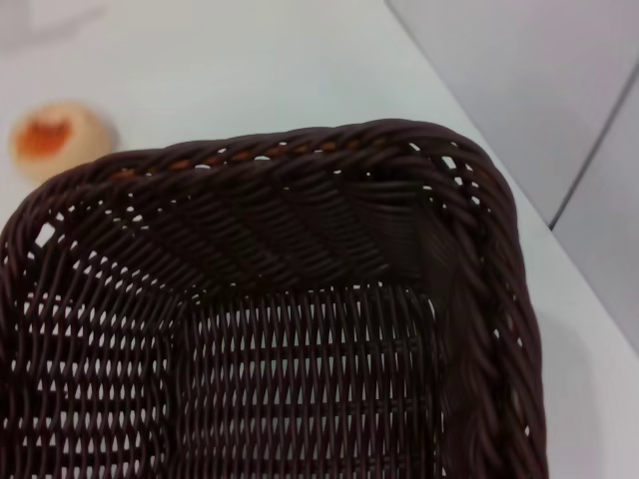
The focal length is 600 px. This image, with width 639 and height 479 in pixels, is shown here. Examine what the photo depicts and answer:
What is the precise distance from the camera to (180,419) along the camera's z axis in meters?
0.341

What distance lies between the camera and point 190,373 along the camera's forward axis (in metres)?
0.349

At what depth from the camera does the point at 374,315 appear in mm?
349

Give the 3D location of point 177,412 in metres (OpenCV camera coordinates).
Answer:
(-0.084, 0.097, 0.343)

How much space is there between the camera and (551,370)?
0.353 metres

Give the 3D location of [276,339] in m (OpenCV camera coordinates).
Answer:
(-0.029, 0.057, 0.347)

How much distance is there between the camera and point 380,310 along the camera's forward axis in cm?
34.9

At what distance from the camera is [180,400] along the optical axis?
34.4 cm

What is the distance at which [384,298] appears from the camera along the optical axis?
1.157ft

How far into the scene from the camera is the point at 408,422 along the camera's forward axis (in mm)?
322

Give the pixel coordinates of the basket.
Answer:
(300, 329)
